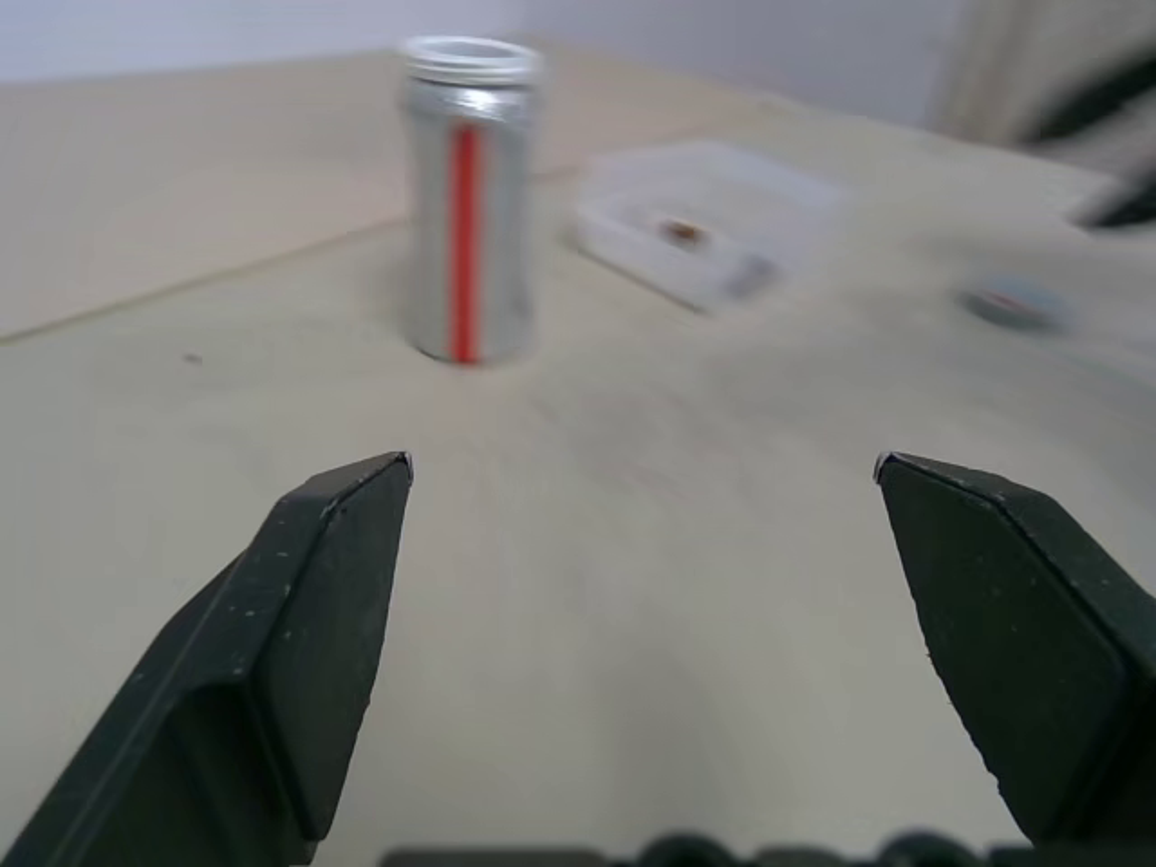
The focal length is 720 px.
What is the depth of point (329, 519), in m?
0.07
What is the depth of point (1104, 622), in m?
0.06
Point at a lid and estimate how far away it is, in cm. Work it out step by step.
Position in the image: (436, 58)
Opposite edges: (407, 60), (539, 60)
Span in pixels = 539 - 407 = 132 px
Physical span ≈ 4.7 cm
Depth = focal length * physical span / span in pixels = 720 * 4.7 / 132 = 25.6 cm
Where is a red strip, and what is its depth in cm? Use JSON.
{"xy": [466, 143], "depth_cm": 24.8}
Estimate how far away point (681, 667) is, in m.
0.18
